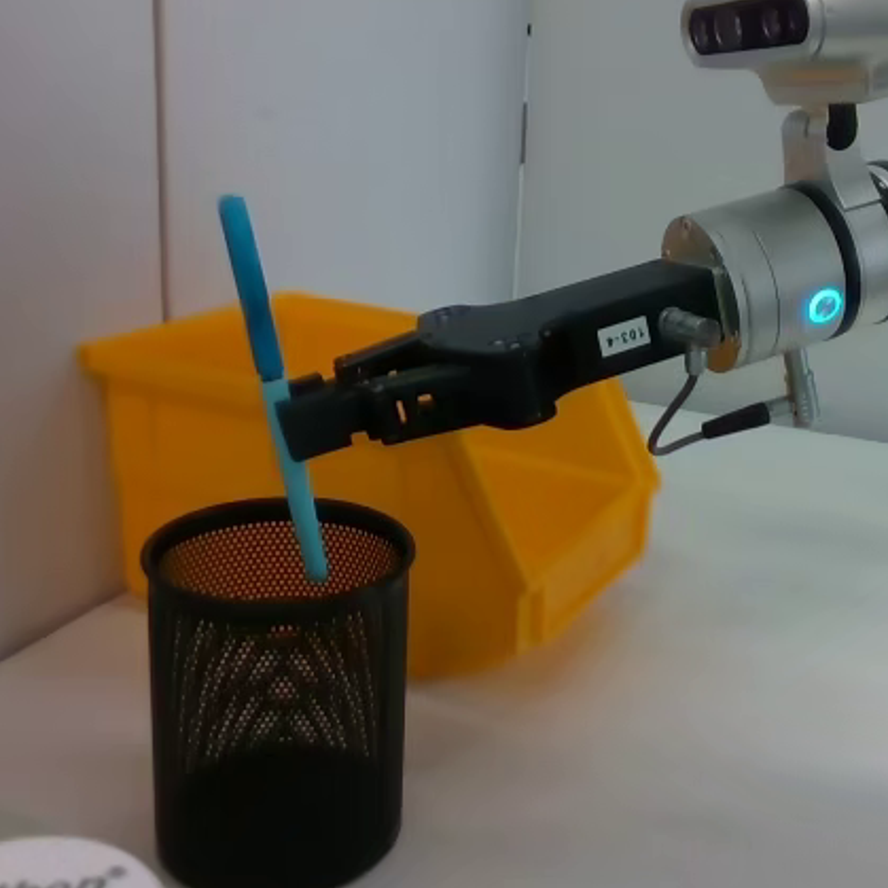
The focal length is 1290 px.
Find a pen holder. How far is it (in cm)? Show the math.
Position in the image: (274, 666)
Edges: (153, 701), (403, 701)
Size in pixels = 403 - 153 = 250 px
Physical size ≈ 7.5 cm
Depth = focal length · physical size / size in pixels = 1290 · 7.5 / 250 = 38.7 cm
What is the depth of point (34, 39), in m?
0.495
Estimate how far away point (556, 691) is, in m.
0.539
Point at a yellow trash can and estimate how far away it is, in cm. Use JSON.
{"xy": [528, 518], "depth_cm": 63.1}
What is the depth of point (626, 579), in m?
0.650
